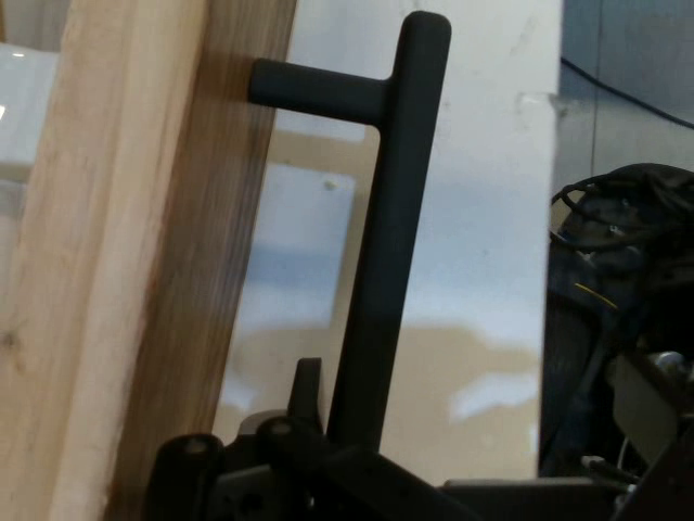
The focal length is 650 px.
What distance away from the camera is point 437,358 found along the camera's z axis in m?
0.24

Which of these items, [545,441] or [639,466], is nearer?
[639,466]

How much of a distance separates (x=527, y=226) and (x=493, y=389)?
0.06 m

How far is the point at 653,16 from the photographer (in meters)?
0.84

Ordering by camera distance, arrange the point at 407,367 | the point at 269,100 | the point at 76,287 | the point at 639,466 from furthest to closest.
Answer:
1. the point at 639,466
2. the point at 407,367
3. the point at 269,100
4. the point at 76,287

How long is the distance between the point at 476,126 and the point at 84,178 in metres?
0.18

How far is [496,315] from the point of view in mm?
246

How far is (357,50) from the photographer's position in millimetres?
261

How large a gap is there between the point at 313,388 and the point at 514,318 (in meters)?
0.11

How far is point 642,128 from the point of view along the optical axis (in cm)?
82.3

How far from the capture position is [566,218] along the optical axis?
0.68 meters

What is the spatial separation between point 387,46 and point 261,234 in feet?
0.30

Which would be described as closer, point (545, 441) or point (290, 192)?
point (290, 192)

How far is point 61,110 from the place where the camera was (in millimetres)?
111

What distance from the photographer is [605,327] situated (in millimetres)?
655

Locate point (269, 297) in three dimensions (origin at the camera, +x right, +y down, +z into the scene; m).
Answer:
(-0.030, 0.014, 0.248)

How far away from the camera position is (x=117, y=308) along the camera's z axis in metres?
0.11

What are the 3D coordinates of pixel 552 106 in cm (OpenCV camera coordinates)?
(7.9, -5.9, 25.6)

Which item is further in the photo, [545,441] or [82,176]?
[545,441]

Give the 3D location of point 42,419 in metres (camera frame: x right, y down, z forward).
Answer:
(-0.051, 0.027, 0.110)

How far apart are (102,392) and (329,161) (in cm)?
16.1

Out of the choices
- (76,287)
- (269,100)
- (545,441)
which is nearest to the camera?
(76,287)

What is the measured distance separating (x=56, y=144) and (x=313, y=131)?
15.3 centimetres
